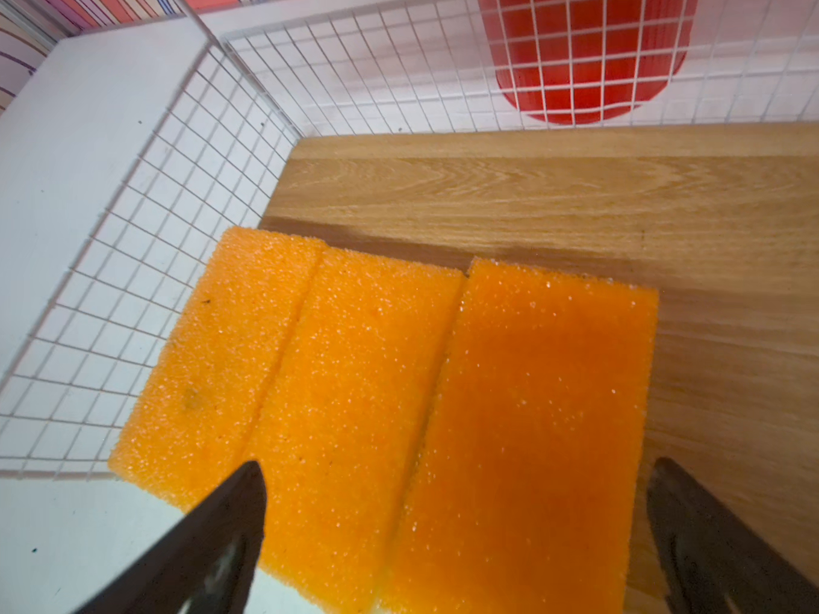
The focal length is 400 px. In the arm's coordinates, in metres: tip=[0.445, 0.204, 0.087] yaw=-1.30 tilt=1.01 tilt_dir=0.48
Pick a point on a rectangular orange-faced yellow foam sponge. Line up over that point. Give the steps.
Rectangular orange-faced yellow foam sponge: at (519, 504)
Spot straight below the gripper: (486, 484)
Gap right in the picture ≈ 0.010 m
Gap up in the picture ≈ -0.006 m
Picture right, in the arm's axes = (cos(yaw), sin(yaw)) = (cos(-1.30), sin(-1.30)) = (0.267, -0.964)
Picture up, in the arm's axes = (-sin(yaw), cos(yaw)) = (0.964, 0.267)
Move = gap right × picture right + gap up × picture up = 0.010 × (0.267, -0.964) + (-0.006) × (0.964, 0.267) = (-0.003, -0.011) m
Target = tip + move = (0.445, 0.204) + (-0.003, -0.011) = (0.442, 0.193) m
Distance to move = √((-0.003)² + (-0.011)²) = 0.011 m
Lined up before the move (within 0.02 m)? 0.011 < 0.02, so yes
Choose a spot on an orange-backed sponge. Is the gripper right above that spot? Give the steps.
Orange-backed sponge: at (335, 439)
Spot straight below the gripper: (486, 484)
Gap right in the picture ≈ -0.057 m
Gap up in the picture ≈ 0.014 m
Picture right, in the arm's axes = (cos(yaw), sin(yaw)) = (cos(-1.30), sin(-1.30)) = (0.267, -0.964)
Picture up, in the arm's axes = (-sin(yaw), cos(yaw)) = (0.964, 0.267)
Move = gap right × picture right + gap up × picture up = -0.057 × (0.267, -0.964) + 0.014 × (0.964, 0.267) = (-0.002, 0.059) m
Target = tip + move = (0.445, 0.204) + (-0.002, 0.059) = (0.443, 0.263) m
Distance to move = √((-0.002)² + 0.059²) = 0.059 m
Lined up (within 0.02 m)? 0.059 ≥ 0.02, so no
